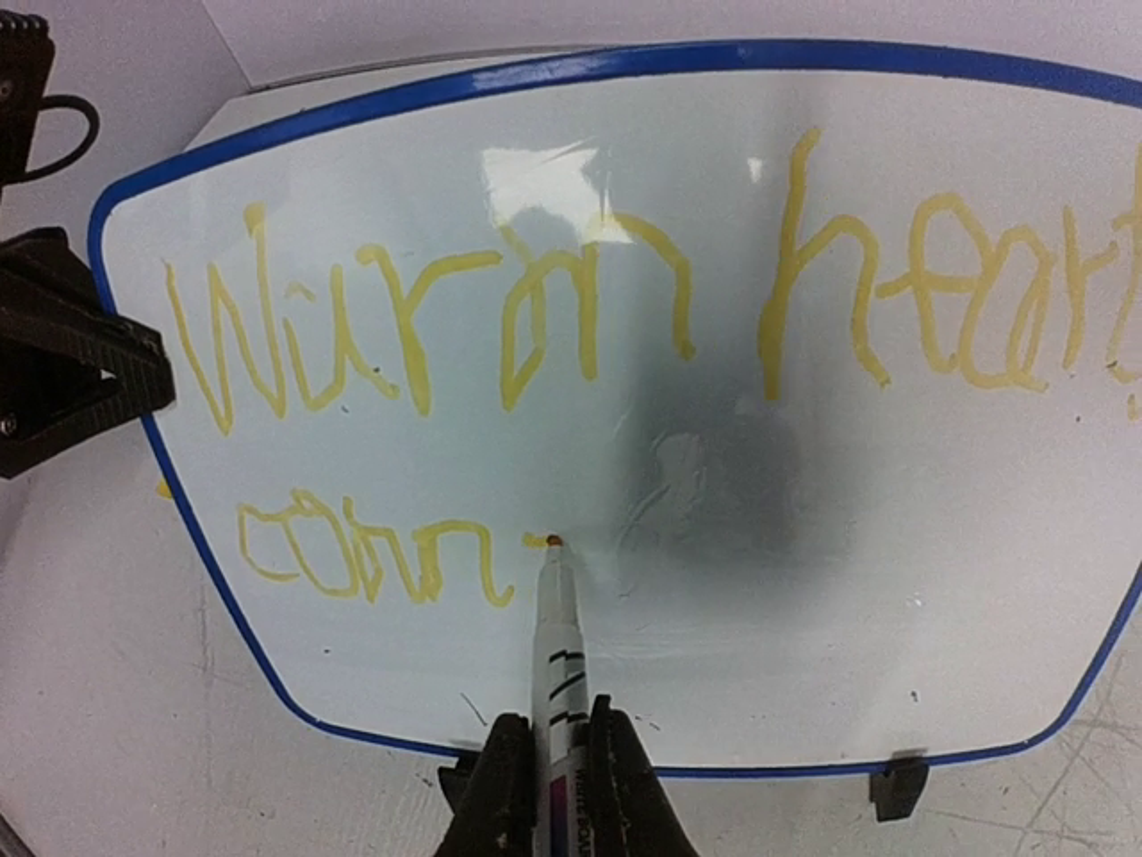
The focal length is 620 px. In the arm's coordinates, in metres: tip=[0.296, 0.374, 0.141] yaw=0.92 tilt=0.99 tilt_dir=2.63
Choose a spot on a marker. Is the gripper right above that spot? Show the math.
Marker: pixel (561, 700)
Where the gripper would land: (630, 738)
Offset right in the picture: about -0.001 m
Offset up in the picture: about 0.006 m
Picture right, in the arm's axes = (cos(yaw), sin(yaw)) = (cos(0.92), sin(0.92)) = (0.606, 0.796)
Picture up, in the arm's axes = (-sin(yaw), cos(yaw)) = (-0.796, 0.606)
Move = offset right * picture right + offset up * picture up = -0.001 * (0.606, 0.796) + 0.006 * (-0.796, 0.606) = (-0.005, 0.003) m
New position = tip + move = (0.296, 0.374) + (-0.005, 0.003) = (0.291, 0.377) m
Distance to move = sqrt((-0.005)^2 + 0.003^2) = 0.006 m
Lined up (within 0.02 m)? 0.006 < 0.02, so yes
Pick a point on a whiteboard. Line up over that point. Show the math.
Whiteboard: pixel (759, 320)
Where the gripper would land: (630, 738)
Offset right in the picture: about 0.040 m
Offset up in the picture: about 0.072 m
Picture right, in the arm's axes = (cos(yaw), sin(yaw)) = (cos(0.92), sin(0.92)) = (0.606, 0.796)
Picture up, in the arm's axes = (-sin(yaw), cos(yaw)) = (-0.796, 0.606)
Move = offset right * picture right + offset up * picture up = 0.040 * (0.606, 0.796) + 0.072 * (-0.796, 0.606) = (-0.033, 0.075) m
New position = tip + move = (0.296, 0.374) + (-0.033, 0.075) = (0.263, 0.449) m
Distance to move = sqrt((-0.033)^2 + 0.075^2) = 0.082 m
Lined up to begin with (within 0.02 m)? 0.082 >= 0.02, so no
